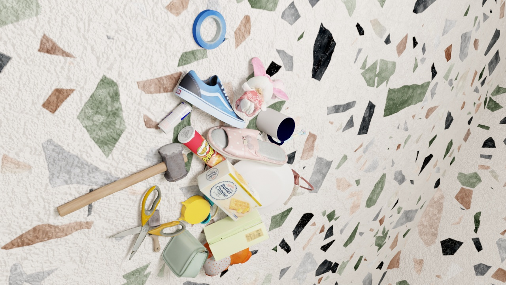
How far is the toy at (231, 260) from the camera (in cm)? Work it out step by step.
Edge pixels: (206, 259), (248, 259)
True size across the view ≈ 14.4 cm
Size in pixels = 248 - 206 = 42 px
Focal length ≈ 360 px
Distance = focal length * true size / size in pixels = 360 * 14.4 / 42 = 123.4 cm
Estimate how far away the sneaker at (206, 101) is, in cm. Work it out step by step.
Edge pixels: (177, 85), (245, 123)
True size across the view ≈ 20.8 cm
Size in pixels = sqrt((245 - 177)^2 + (123 - 85)^2) = 78 px
Distance = focal length * true size / size in pixels = 360 * 20.8 / 78 = 96.0 cm
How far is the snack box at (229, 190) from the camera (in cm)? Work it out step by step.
Edge pixels: (209, 168), (248, 213)
True size across the view ≈ 17.8 cm
Size in pixels = sqrt((248 - 209)^2 + (213 - 168)^2) = 60 px
Distance = focal length * true size / size in pixels = 360 * 17.8 / 60 = 106.8 cm
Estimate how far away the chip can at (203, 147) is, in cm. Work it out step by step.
Edge pixels: (181, 129), (217, 164)
True size across the view ≈ 14.2 cm
Size in pixels = sqrt((217 - 181)^2 + (164 - 129)^2) = 50 px
Distance = focal length * true size / size in pixels = 360 * 14.2 / 50 = 102.2 cm
